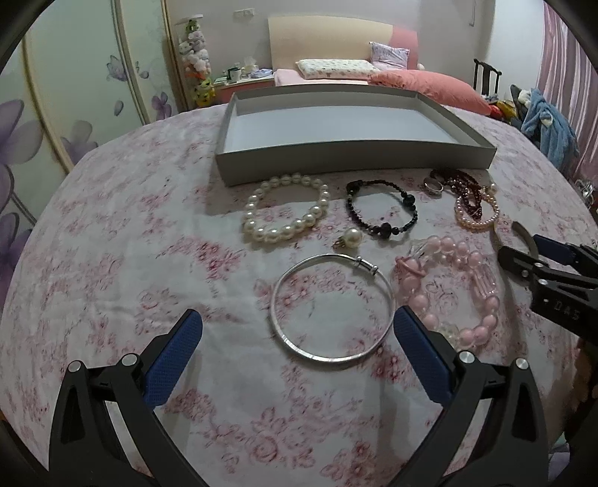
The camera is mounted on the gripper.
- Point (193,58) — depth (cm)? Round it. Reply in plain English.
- The depth of point (193,58) is 130 cm.
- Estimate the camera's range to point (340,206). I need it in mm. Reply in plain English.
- In this image, the depth of point (340,206) is roughly 179 mm.
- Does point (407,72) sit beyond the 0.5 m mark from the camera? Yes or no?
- Yes.
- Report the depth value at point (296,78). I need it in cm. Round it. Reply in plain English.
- Point (296,78) lies at roughly 144 cm from the camera.
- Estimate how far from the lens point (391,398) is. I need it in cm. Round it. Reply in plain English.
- The distance from the camera to point (391,398) is 9 cm.
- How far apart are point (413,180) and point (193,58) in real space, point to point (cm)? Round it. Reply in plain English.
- From point (413,180) to point (193,58) it is 210 cm.
